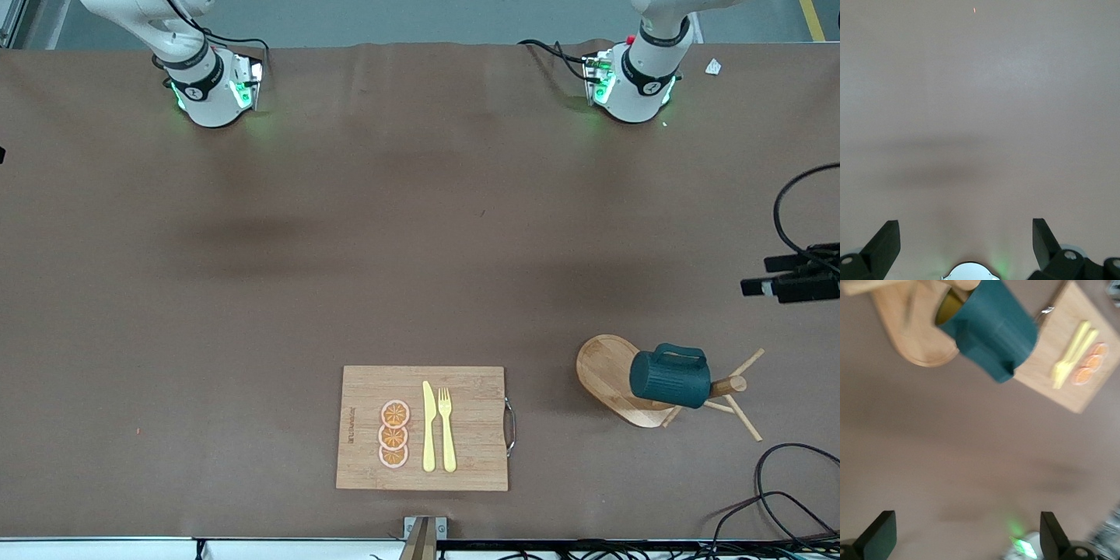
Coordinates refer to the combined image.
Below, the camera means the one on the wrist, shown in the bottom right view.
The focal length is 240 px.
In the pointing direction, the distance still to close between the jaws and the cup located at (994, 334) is 9.3 centimetres.
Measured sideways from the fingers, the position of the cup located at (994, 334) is 2.1 centimetres to the right.
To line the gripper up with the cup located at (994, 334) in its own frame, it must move 15.4 centimetres up.
